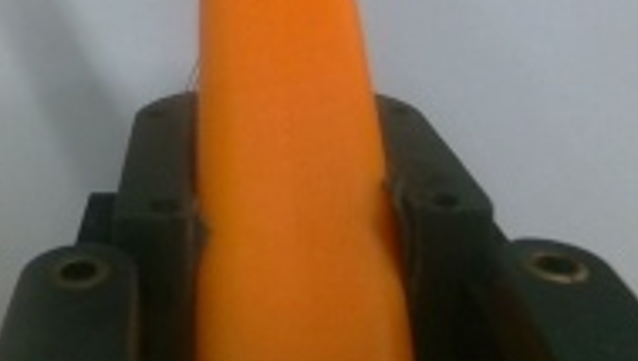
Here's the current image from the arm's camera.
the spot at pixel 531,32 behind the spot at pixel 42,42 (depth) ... 3.2 inches
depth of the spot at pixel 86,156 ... 6.6 inches
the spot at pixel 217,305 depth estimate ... 3.0 inches
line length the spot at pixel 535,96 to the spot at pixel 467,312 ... 7.0 inches
